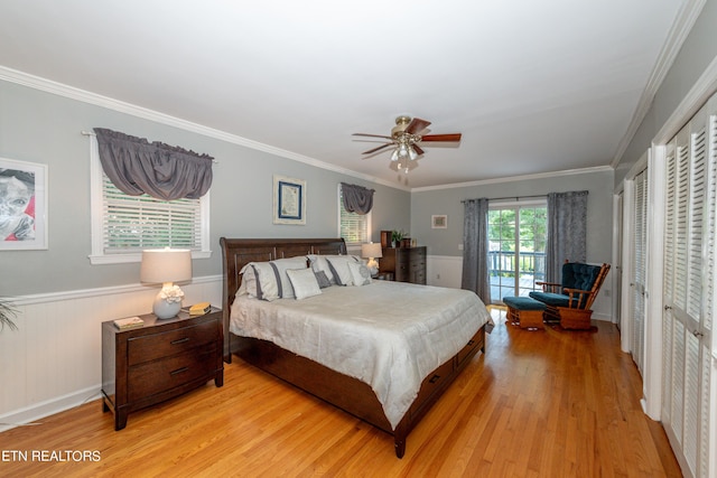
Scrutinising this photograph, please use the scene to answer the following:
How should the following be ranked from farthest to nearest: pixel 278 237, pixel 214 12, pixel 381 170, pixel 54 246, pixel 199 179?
pixel 381 170 > pixel 278 237 > pixel 199 179 > pixel 54 246 > pixel 214 12

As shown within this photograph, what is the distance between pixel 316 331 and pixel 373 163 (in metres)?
3.06

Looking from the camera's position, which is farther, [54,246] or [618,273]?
[618,273]

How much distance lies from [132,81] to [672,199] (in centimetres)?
395

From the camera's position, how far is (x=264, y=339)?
2770mm

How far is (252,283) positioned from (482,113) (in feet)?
9.19

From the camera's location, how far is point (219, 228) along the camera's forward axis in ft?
10.9

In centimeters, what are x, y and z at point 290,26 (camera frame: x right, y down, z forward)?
(-38, -119, 165)

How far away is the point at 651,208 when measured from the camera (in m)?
2.24

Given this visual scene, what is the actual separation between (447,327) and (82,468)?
260cm

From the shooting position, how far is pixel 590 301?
4.18 m

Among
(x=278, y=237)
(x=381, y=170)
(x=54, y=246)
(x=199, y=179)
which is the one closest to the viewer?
(x=54, y=246)

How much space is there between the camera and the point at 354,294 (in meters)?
3.22

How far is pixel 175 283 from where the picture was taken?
3.00m

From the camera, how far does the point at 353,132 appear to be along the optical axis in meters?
3.28

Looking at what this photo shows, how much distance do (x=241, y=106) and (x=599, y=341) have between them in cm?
502

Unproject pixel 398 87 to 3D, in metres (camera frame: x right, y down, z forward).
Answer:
(0.31, -1.18, 2.29)

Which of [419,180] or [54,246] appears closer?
[54,246]

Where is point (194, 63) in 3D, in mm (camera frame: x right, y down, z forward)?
(-1110, -1190, 1992)

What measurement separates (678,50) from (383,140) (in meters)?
2.36

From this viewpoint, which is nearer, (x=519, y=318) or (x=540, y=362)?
(x=540, y=362)

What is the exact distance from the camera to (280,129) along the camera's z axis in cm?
320

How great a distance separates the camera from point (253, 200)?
12.0 ft
